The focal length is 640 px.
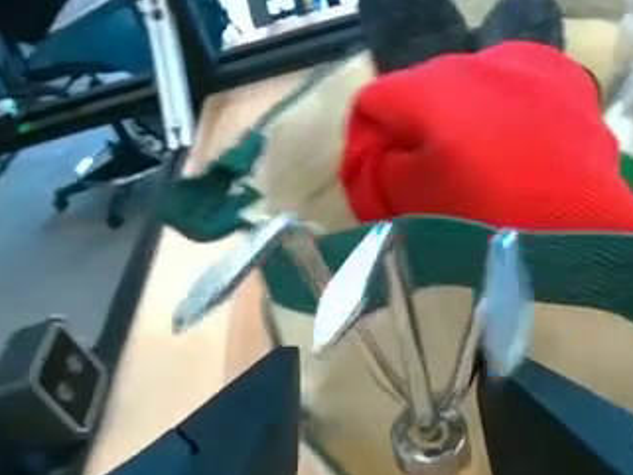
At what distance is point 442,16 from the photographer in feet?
0.700

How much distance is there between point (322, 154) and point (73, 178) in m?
2.726

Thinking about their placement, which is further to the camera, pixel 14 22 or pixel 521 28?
pixel 14 22

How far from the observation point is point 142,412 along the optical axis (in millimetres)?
322

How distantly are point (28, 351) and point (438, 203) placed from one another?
239 mm

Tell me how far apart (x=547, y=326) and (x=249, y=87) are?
574 millimetres

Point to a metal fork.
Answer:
(428, 442)

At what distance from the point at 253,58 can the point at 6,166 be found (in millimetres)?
2923

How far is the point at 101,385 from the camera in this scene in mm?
328

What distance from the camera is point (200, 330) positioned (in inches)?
14.25

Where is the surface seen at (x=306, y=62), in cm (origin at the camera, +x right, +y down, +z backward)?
(-0.9, -17.6, -65.7)

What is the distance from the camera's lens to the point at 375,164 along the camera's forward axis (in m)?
0.141

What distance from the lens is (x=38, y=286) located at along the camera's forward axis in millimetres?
2152

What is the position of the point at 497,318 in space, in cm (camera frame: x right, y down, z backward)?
(2.8, 1.2, -9.8)

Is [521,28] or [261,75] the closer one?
[521,28]

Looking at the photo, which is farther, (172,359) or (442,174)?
(172,359)

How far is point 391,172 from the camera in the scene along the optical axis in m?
0.136

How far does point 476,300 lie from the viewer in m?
0.114
